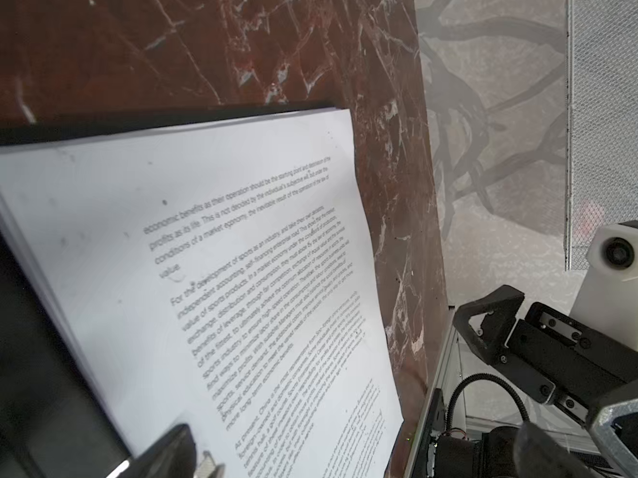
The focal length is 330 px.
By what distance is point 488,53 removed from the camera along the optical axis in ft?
1.69

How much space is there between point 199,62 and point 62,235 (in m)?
0.09

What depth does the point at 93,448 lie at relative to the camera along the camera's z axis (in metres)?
0.11

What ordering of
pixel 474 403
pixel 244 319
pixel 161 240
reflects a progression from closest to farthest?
pixel 161 240
pixel 244 319
pixel 474 403

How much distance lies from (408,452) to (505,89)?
533 millimetres

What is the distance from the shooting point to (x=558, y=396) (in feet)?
0.75

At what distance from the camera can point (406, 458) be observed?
0.37 meters

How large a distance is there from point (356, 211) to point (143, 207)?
0.583ft

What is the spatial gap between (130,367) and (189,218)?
58 millimetres

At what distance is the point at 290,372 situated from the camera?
0.20m

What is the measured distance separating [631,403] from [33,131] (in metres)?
0.27

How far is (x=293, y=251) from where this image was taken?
0.20 meters

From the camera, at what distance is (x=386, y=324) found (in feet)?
1.11

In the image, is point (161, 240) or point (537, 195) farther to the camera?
point (537, 195)

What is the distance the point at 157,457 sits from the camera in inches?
3.20

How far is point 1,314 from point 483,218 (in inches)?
25.18

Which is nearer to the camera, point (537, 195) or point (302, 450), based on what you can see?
point (302, 450)

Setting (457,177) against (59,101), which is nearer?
(59,101)

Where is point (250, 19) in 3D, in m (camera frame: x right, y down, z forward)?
(-0.036, -0.112, 0.190)

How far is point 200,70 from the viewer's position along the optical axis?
160 mm

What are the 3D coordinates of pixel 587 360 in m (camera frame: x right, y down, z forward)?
(0.197, 0.083, 0.215)

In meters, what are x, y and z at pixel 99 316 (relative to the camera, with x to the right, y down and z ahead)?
(-0.071, 0.024, 0.115)

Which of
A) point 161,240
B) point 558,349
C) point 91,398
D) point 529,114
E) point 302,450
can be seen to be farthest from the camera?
point 529,114
